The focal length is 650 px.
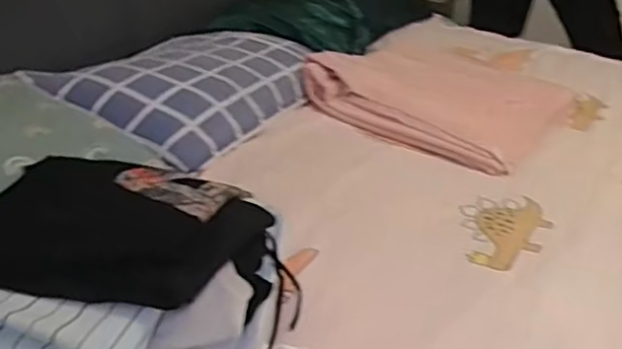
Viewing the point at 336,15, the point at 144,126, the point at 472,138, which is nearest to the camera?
the point at 144,126

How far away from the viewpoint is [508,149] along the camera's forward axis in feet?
4.110

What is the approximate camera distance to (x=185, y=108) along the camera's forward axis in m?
1.169

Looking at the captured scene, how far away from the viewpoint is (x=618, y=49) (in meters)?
2.202

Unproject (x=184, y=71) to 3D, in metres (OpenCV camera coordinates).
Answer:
(-0.247, -0.201, 1.263)

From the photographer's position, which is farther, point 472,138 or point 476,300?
point 472,138

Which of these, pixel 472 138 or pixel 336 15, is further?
pixel 336 15

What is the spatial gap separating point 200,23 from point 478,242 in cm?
110.5

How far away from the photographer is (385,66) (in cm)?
148.7

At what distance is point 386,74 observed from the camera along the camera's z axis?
4.755 ft

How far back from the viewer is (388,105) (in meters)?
1.374

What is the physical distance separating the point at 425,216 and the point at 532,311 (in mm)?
276

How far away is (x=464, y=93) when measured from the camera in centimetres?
140.1

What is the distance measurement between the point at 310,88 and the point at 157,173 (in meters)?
0.577

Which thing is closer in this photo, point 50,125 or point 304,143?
point 50,125

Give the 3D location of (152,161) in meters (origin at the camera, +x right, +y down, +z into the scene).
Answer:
(-0.268, -0.023, 1.097)

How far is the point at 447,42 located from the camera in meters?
1.856

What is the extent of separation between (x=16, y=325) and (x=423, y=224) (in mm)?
620

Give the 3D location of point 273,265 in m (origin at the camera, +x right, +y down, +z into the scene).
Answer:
(-0.048, 0.117, 0.833)

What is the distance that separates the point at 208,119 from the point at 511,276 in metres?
0.592

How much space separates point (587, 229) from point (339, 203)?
15.58 inches

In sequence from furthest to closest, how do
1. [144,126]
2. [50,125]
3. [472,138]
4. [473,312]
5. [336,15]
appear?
[336,15] → [472,138] → [144,126] → [50,125] → [473,312]

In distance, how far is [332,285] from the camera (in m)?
0.874
